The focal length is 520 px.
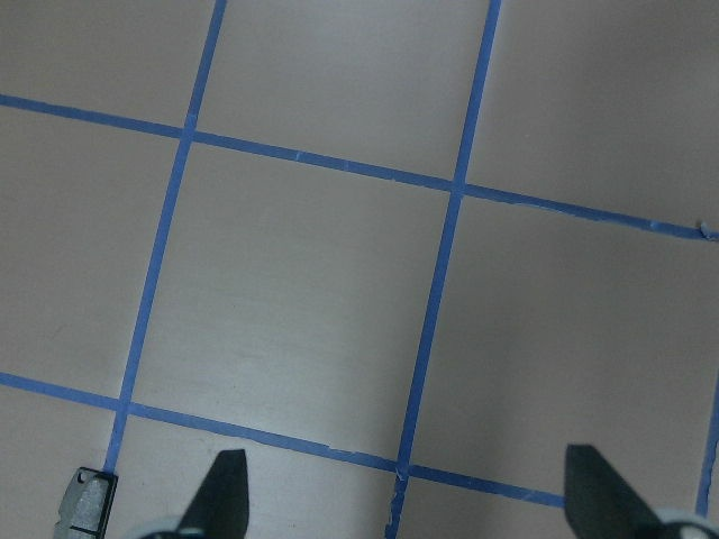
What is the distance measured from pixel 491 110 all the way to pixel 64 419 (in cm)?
45.1

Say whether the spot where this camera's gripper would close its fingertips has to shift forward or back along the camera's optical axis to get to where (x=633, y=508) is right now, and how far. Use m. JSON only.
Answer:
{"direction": "back", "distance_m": 0.049}

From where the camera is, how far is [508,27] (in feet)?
1.50

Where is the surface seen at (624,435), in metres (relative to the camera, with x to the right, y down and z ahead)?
(0.214, 0.134, 0.427)

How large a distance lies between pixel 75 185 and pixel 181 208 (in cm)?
9.7

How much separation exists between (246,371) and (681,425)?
1.188 feet

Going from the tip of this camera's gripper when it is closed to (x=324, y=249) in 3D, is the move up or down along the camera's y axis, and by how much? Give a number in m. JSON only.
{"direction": "up", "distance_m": 0.076}

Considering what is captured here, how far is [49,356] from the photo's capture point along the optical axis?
44.6 cm

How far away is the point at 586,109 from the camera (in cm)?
44.9

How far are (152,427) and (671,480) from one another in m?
0.43

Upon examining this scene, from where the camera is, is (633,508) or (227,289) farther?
(227,289)

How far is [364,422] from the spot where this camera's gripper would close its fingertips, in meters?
0.28

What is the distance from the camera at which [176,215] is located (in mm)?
452

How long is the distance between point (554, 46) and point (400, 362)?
0.30 m

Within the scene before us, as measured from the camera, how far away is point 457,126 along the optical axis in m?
0.45

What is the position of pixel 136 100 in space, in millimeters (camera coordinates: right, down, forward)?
(-200, -152, 461)

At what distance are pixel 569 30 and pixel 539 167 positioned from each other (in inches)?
4.94

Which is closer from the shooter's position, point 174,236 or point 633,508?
point 633,508

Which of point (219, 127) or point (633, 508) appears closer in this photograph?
point (633, 508)

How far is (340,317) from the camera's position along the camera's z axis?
44.1 centimetres

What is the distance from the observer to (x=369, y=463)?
0.43 metres

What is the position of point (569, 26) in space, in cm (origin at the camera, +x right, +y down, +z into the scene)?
(18.1, -21.5, 45.5)

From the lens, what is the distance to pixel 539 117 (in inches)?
17.71

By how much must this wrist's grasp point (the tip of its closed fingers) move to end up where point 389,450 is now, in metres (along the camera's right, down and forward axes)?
(0.010, 0.091, 0.271)

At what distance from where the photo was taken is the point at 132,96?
46.2cm
